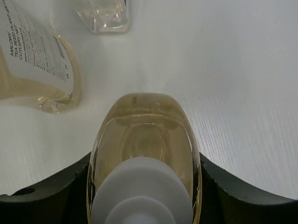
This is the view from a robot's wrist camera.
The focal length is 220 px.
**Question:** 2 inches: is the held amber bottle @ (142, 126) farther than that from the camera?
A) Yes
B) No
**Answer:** A

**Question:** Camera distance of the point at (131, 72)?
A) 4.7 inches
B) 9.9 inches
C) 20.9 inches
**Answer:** B

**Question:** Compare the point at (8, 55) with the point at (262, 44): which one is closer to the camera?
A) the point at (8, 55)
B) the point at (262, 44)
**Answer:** A

